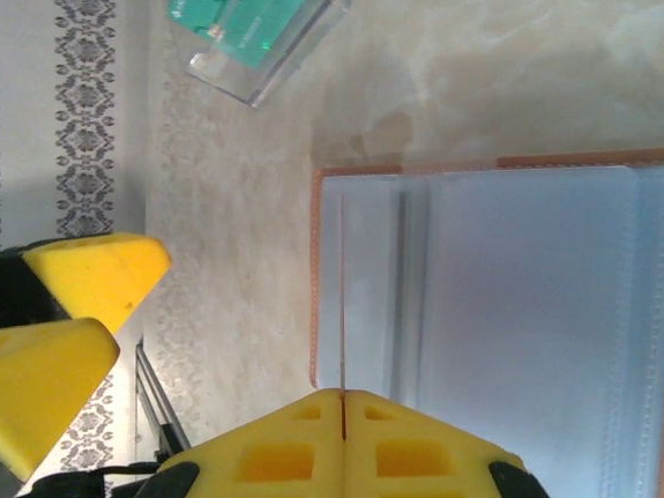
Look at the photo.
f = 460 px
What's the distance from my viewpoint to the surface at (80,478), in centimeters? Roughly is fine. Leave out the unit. 40
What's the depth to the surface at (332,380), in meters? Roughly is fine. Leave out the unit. 0.21
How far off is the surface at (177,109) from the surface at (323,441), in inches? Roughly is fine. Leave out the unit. 18
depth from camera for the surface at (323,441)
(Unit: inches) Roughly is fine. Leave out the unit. 3
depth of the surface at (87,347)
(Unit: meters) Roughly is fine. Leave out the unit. 0.13
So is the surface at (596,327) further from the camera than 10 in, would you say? no
